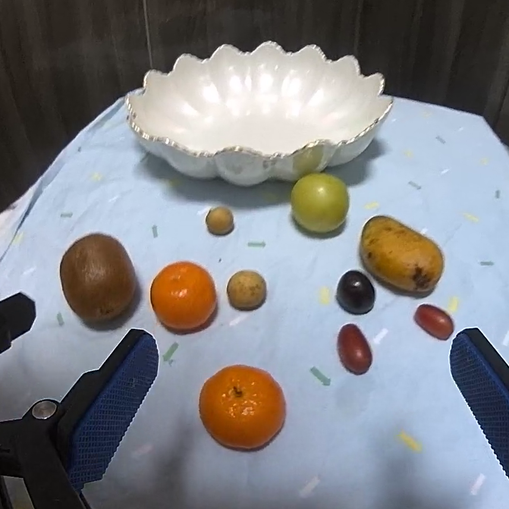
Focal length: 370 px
If the yellow mango is nudged a bit to the left in the camera view, does the horizontal gap between it and the brown kiwi shrink? Format: JSON
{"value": "yes"}
If the brown kiwi swapped spots with whatever lies at the centre of the frame, would the centre item head left or right? Format: JSON
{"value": "left"}
Tap the yellow mango on its right side, camera view. Does the yellow mango end up closer or farther, relative to the green apple? Format: JSON
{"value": "closer"}
Turning the picture 90 degrees clockwise into portrait, which half would hold the dark plum, the top or bottom? Format: JSON
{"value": "bottom"}
